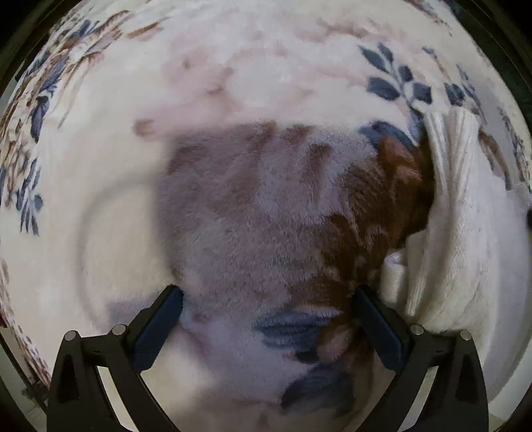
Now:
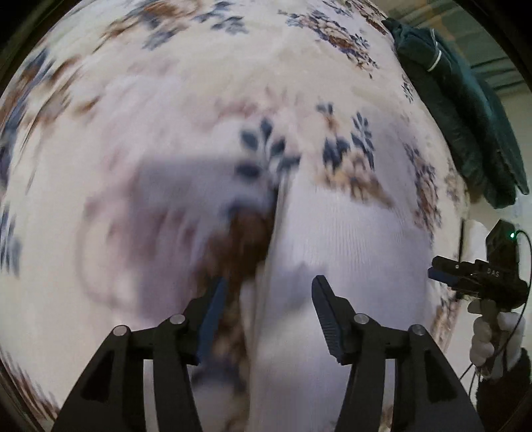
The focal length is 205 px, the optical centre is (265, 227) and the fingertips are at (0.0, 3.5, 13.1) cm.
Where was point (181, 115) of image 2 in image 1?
[278, 25]
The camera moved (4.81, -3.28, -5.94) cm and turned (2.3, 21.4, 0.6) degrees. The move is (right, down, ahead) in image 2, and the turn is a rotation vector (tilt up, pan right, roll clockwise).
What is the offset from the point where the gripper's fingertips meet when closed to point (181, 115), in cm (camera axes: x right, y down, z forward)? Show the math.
Same point in image 1: (278, 25)
Lens distortion: too large to triangulate
Depth: about 14.2 cm
Right of the camera: about -7.1 cm
Down from the camera: about -9.4 cm
Offset = (right, down, depth) - fingertips = (-7.1, -9.4, 14.2) - (0.0, 3.5, 13.1) = (-7.1, -12.9, 1.1) cm
If I closed now, would that point be between the fingertips? no
